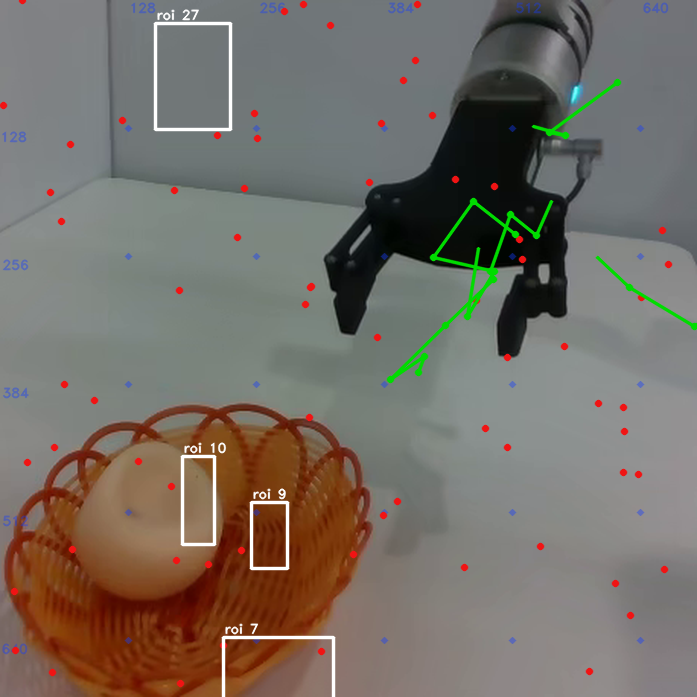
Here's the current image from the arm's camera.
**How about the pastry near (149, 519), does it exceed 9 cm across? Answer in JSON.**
{"value": false}

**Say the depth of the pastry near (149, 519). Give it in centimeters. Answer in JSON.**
{"value_cm": 35.2}

